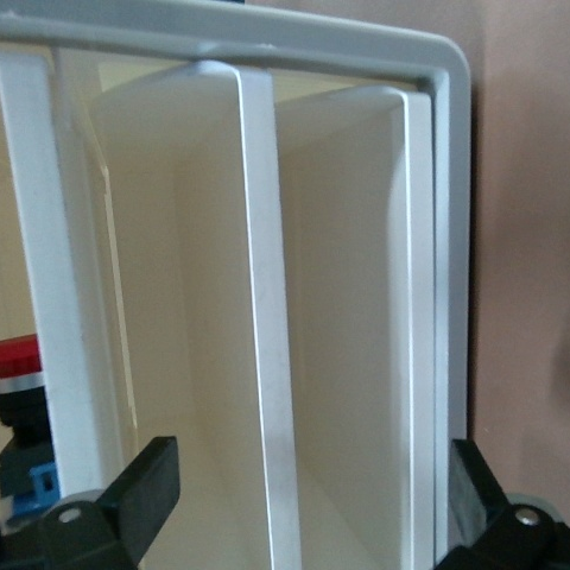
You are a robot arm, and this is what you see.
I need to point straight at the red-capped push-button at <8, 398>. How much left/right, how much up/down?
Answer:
left: 10.8 cm; up: 2.4 cm
